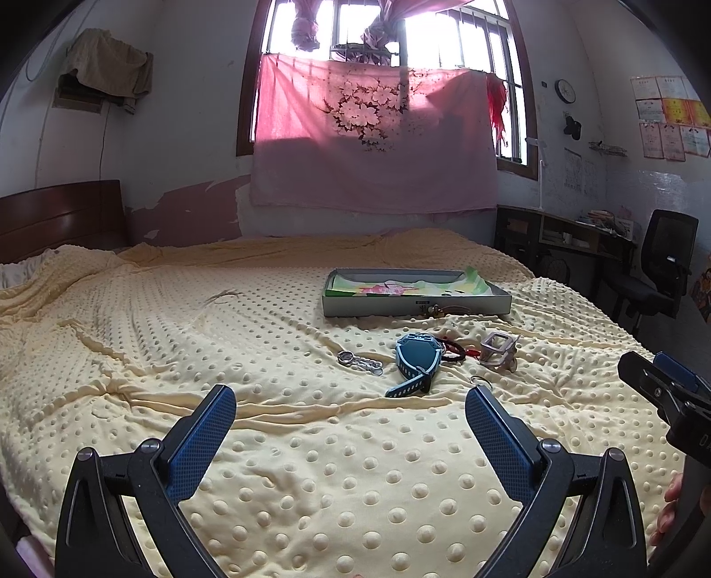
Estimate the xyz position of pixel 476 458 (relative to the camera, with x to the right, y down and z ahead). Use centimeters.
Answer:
(9.1, 10.8, 16.3)

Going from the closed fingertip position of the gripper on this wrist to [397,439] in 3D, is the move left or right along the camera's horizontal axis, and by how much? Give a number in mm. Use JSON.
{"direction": "right", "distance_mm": 36}

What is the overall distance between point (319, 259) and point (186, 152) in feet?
3.56

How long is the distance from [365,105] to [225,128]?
30.38 inches

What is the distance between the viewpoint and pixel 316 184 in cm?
129.0

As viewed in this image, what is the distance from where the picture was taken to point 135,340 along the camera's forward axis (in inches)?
13.43

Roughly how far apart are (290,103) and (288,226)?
2.308 feet

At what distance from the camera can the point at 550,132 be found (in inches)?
44.73

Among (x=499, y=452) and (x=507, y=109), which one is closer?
(x=499, y=452)

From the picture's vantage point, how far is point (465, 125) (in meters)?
1.16

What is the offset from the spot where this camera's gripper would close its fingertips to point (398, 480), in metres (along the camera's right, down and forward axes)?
(0.032, 0.079, 0.025)

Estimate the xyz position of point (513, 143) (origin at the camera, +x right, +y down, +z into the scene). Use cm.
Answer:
(101.8, -104.7, 126.8)

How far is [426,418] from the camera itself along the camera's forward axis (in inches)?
8.43

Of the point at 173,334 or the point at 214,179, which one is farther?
the point at 214,179

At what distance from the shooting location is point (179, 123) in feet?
3.56

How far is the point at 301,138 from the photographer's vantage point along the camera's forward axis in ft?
3.93

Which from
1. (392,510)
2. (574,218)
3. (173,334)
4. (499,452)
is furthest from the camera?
(574,218)

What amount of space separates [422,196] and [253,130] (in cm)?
97.7

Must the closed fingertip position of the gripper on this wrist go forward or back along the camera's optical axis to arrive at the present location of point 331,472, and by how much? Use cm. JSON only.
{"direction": "forward", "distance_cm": 4.4}

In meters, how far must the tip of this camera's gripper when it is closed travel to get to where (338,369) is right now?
0.20

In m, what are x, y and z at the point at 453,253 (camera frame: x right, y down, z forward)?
(0.369, -0.205, 0.930)

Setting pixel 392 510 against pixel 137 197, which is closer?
pixel 392 510

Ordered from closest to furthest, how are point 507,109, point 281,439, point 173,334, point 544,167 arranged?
point 281,439 → point 173,334 → point 544,167 → point 507,109

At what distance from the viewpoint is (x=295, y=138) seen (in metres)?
1.20

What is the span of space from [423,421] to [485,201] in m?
1.45

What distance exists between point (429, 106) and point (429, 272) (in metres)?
1.13

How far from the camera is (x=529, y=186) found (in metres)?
1.29
